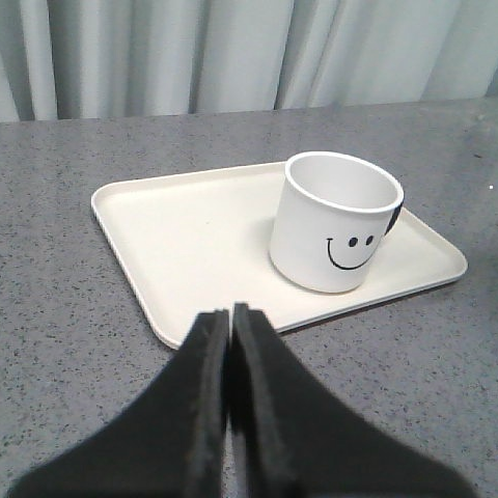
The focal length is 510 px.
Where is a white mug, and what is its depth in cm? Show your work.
Pixel: (336, 194)
Edges: (323, 290), (349, 156)
Apparent size = √((349 - 323)² + (290 - 156)²) = 136 px
Physical size ≈ 11.7 cm
Distance = focal length · physical size / apparent size = 510 · 11.7 / 136 = 43.9 cm
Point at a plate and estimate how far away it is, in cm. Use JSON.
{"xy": [189, 233], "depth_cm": 45.5}
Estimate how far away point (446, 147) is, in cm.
71.7
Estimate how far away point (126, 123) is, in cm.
62.9
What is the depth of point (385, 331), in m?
0.393
